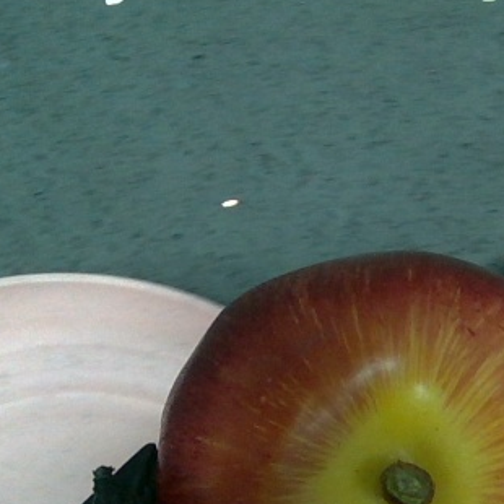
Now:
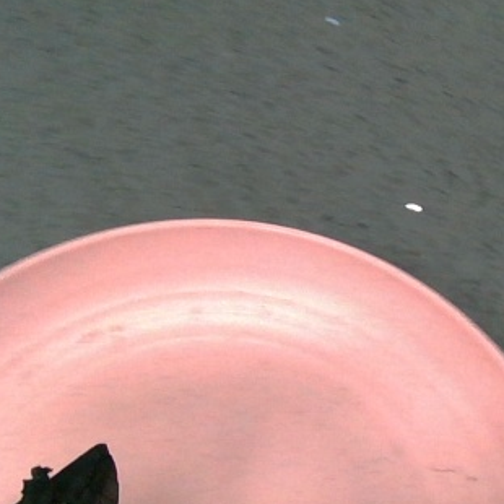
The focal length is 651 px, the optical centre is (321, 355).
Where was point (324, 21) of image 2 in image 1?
[105, 3]
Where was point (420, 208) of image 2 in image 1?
[237, 203]
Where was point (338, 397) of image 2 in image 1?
hidden
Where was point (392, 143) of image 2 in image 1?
[198, 134]
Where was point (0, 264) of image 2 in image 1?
out of view
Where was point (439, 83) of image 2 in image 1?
[243, 52]
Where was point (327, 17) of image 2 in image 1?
out of view
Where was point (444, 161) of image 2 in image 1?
[257, 143]
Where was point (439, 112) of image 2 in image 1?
[246, 86]
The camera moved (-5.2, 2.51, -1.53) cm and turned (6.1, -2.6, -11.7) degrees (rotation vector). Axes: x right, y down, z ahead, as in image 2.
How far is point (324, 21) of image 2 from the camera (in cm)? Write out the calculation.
Same point in image 1: (105, 3)
Lens distortion: small
With the camera's turn undone = (105, 3) rotated by (-6.1, 2.6, 11.7) degrees = (211, 60)
Shift in x = 211 − 324 = -113 px
Pixels from centre = 211 − 321 = -110 px
Depth = (focal length × move right − pixels from centre × move ahead) / shift = (651 × (-5.2) − (-110) × (-1.53)) / (-113) = (-3385.2 − 168.3) / (-113) = -3553.5 / (-113) = 31.4 cm
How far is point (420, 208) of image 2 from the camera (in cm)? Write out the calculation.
Same point in image 1: (237, 203)
Lens distortion: small
With the camera's turn undone = (237, 203) rotated by (-6.1, 2.6, 11.7) degrees = (293, 264)
Shift in x = 293 − 420 = -127 px
Pixels from centre = 293 − 321 = -28 px
Depth = (focal length × move right − pixels from centre × move ahead) / shift = (651 × (-5.2) − (-28) × (-1.53)) / (-127) = (-3385.2 − 42.84) / (-127) = -3428.04 / (-127) = 27.0 cm
